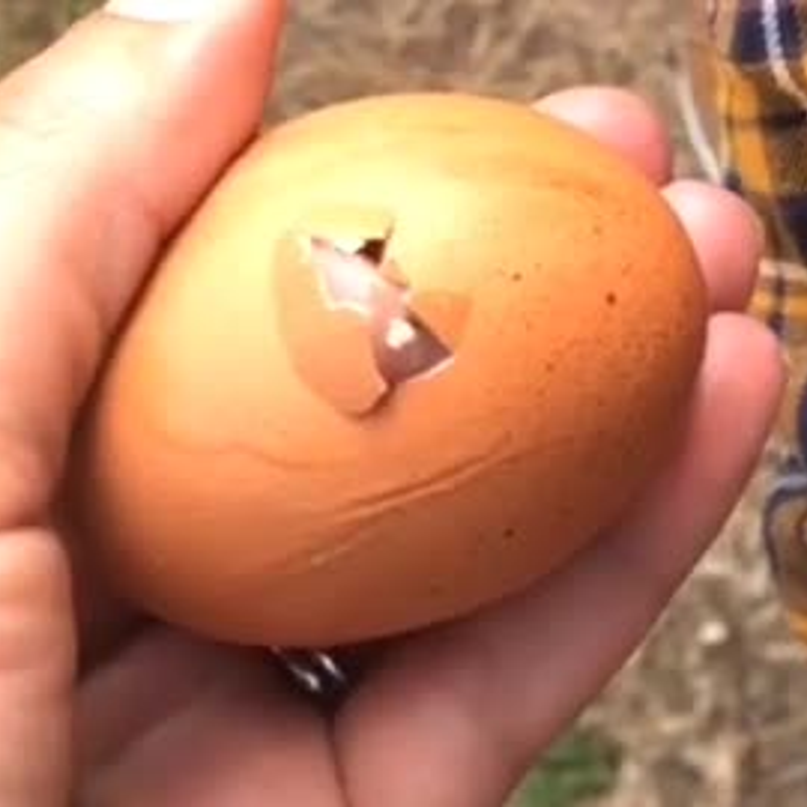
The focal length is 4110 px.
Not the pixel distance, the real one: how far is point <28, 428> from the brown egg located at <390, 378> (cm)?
3.2
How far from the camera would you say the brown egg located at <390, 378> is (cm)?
34.1
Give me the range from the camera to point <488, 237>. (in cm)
34.0
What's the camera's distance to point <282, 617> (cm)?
35.3
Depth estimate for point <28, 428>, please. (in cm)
34.7
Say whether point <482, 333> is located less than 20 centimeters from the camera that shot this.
no
